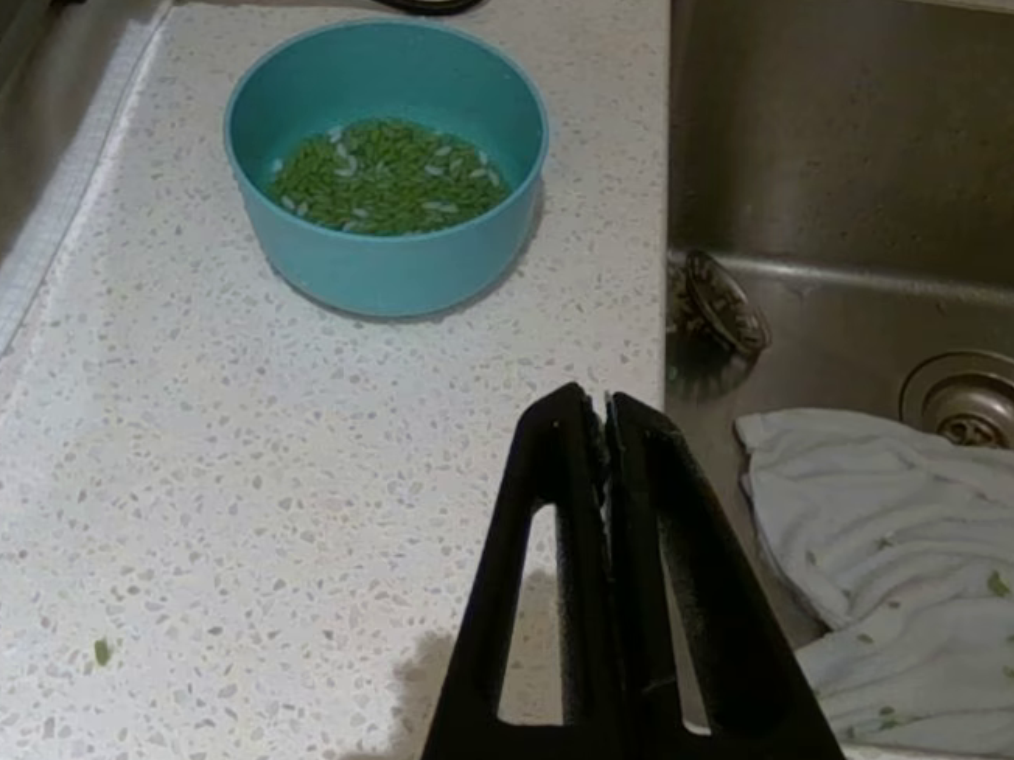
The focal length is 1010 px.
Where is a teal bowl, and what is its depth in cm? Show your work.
Position in the image: (370, 67)
Edges: (234, 169), (541, 169)
Apparent size = 541 - 234 = 307 px
Real size ~ 10.7 cm
Distance = focal length * real size / apparent size = 1010 * 10.7 / 307 = 35.2 cm
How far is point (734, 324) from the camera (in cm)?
60.2
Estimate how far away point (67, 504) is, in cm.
30.8
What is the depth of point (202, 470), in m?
0.32
